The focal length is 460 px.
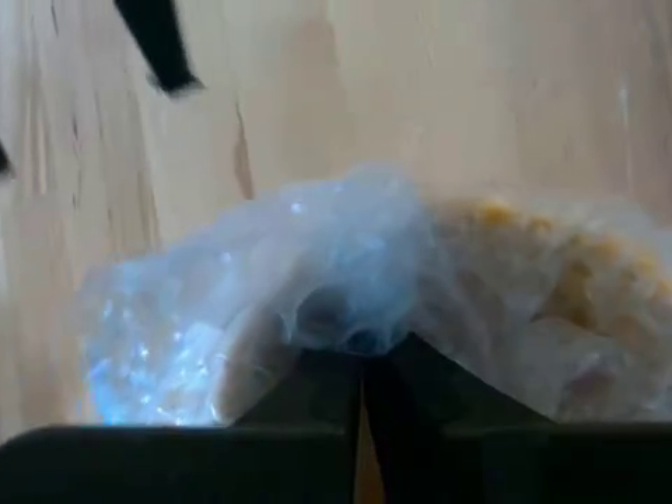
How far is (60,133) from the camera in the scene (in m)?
0.165

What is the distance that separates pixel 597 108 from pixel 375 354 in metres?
0.120

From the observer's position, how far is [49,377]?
0.162 meters

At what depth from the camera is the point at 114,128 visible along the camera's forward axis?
0.163 m

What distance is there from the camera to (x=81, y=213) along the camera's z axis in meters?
0.163

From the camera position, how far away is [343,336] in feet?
0.276

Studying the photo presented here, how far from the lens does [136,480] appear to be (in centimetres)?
3.4

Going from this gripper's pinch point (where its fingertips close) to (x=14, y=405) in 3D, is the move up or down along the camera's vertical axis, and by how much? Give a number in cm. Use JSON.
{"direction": "down", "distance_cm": 3.8}

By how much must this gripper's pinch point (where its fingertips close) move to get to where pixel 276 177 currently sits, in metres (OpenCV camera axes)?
(-0.029, -0.045, 0.048)

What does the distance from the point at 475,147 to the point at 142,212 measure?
0.388 feet

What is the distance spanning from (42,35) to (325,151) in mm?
117

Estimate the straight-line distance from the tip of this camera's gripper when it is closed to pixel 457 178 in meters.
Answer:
0.069

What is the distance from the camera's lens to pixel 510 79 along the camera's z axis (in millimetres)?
152

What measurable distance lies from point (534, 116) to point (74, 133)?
6.39 inches

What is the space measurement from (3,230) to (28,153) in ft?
0.099

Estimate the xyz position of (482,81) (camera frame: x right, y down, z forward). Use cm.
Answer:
(4.9, -5.7, 15.3)

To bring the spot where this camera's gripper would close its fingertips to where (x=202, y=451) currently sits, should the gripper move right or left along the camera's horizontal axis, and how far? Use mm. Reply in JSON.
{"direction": "left", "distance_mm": 18}

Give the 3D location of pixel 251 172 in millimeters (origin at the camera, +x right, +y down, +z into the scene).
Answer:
(-30, -28, 159)

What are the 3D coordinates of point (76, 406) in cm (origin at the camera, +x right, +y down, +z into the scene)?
(-9.4, 5.6, 16.0)

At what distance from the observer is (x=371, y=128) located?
15.5cm

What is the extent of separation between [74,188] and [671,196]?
0.669 feet

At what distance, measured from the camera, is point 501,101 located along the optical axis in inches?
5.98
